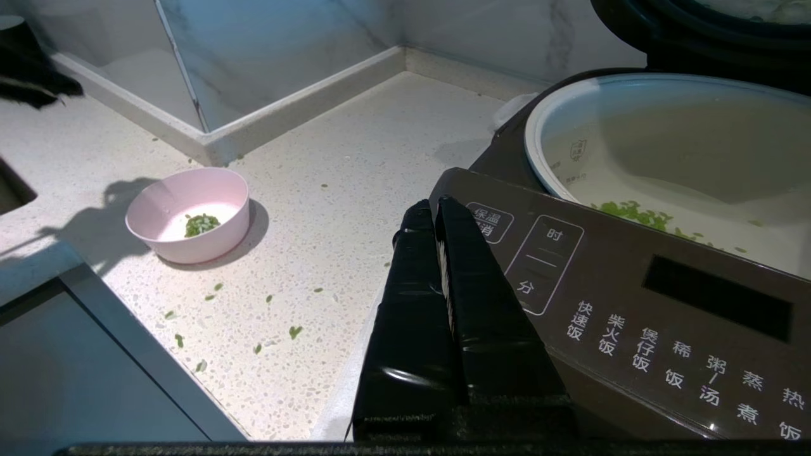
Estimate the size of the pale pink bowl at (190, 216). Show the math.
Physical span ≈ 11.7 cm
Edge pixels: (127, 227), (248, 207)
Span in pixels = √((248 - 127)² + (227 - 207)²) = 123 px
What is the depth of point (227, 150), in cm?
53.8
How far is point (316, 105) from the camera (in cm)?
63.1
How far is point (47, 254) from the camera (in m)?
0.441
